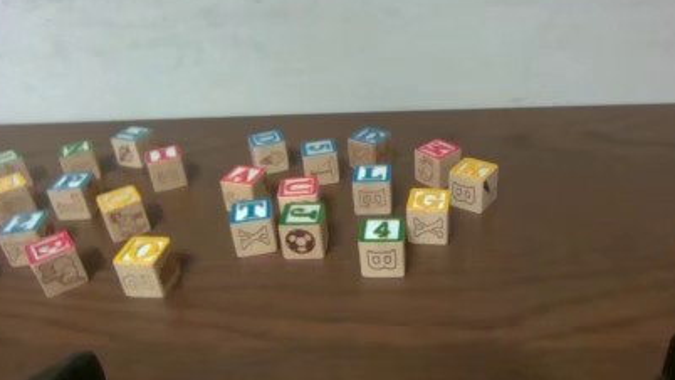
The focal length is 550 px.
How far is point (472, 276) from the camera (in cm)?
37.2
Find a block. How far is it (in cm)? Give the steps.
Pixel: (383, 256)
Opposite edges: (382, 219), (382, 276)
Apparent size = 276 - 219 = 57 px
True size ~ 3.9 cm
Distance = focal length * true size / apparent size = 550 * 3.9 / 57 = 37.6 cm
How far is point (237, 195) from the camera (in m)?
0.444
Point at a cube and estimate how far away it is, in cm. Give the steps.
Pixel: (145, 264)
Opposite edges: (115, 266), (178, 266)
Apparent size = 178 - 115 = 63 px
True size ~ 4.1 cm
Distance = focal length * true size / apparent size = 550 * 4.1 / 63 = 35.8 cm
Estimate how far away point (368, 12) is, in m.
0.571
